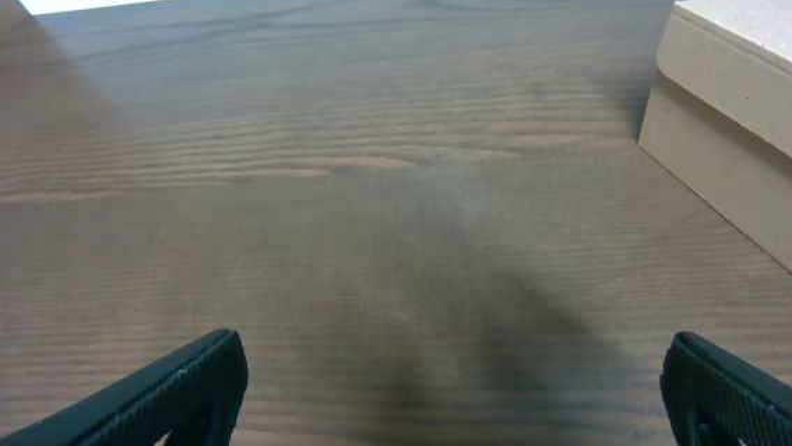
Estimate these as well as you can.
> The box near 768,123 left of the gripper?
no
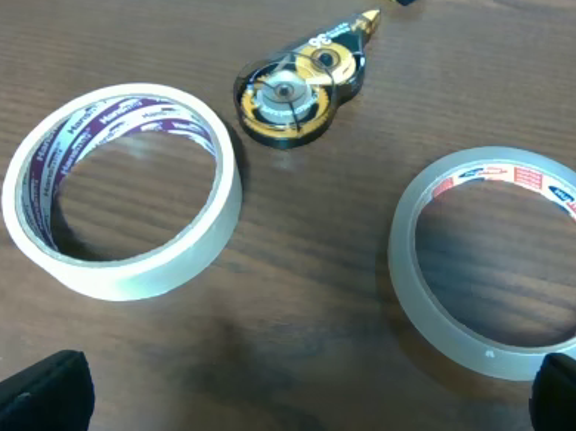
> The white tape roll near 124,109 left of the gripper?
yes
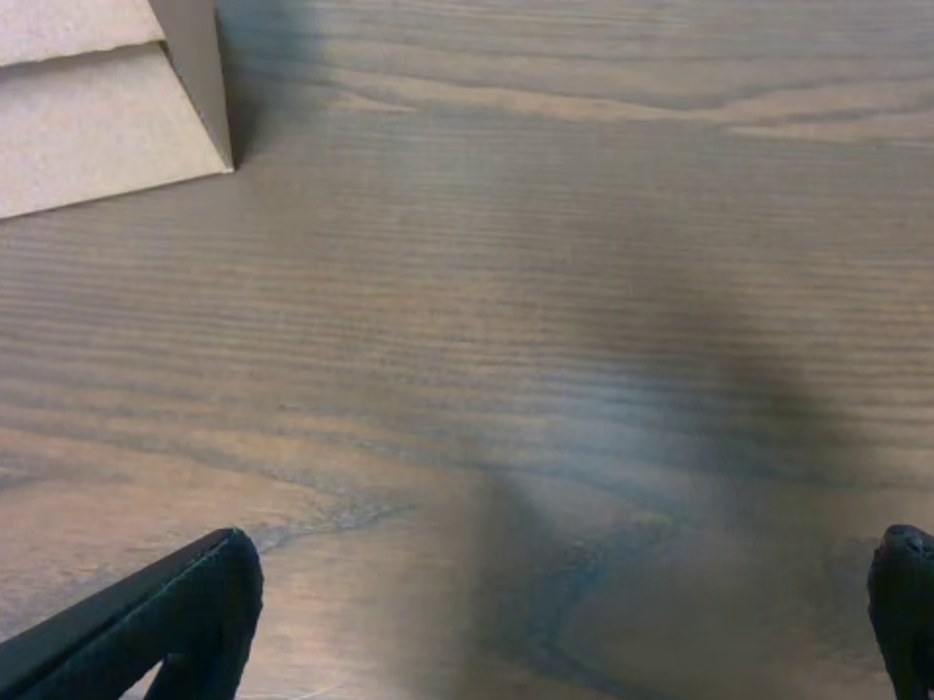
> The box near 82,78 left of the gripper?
yes
